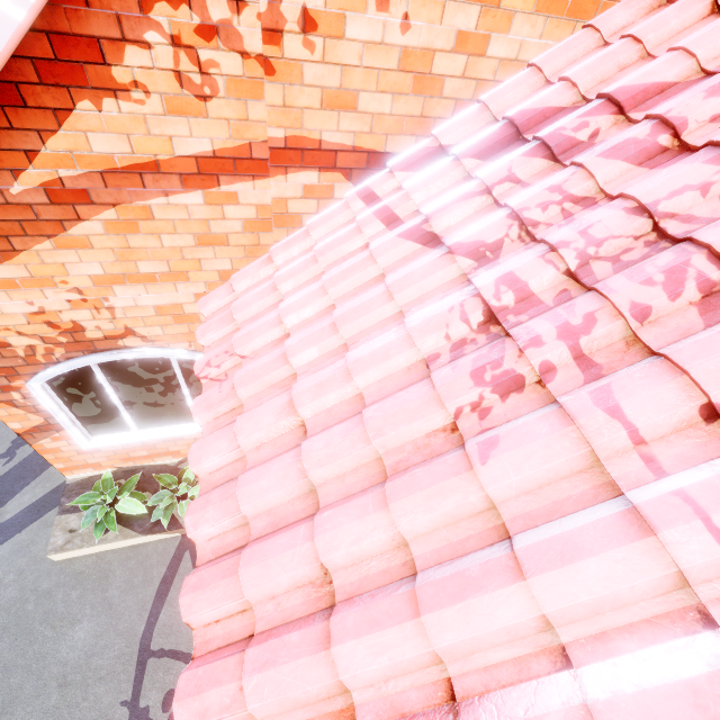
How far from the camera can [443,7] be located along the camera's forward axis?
224 centimetres

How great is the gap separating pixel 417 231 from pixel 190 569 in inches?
198

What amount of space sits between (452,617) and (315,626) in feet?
1.90

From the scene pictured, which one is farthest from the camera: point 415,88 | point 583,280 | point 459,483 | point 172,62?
point 415,88

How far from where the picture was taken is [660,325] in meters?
1.38

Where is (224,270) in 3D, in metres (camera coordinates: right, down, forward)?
(-1.21, -0.80, 3.22)

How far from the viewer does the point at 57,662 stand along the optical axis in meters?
3.99

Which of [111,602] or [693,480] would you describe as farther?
[111,602]

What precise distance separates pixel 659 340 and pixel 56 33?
3283mm

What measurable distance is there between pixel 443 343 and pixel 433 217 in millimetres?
881

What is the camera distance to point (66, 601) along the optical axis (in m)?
4.34

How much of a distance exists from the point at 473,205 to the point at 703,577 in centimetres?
194

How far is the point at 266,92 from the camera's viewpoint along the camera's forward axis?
7.70 ft

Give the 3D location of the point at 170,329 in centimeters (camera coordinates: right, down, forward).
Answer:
(-187, -31, 355)

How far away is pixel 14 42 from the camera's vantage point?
5.98 ft

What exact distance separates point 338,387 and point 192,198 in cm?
193

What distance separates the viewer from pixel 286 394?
215 centimetres

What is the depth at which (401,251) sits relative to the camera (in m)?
2.28

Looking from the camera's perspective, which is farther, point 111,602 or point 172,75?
point 111,602

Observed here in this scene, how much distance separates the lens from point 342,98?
2.47m

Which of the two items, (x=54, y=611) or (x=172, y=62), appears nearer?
(x=172, y=62)

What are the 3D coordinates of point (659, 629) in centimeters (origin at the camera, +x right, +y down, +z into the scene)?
(86, 77, 103)

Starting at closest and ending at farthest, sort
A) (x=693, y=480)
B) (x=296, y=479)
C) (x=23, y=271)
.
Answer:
(x=693, y=480) → (x=296, y=479) → (x=23, y=271)
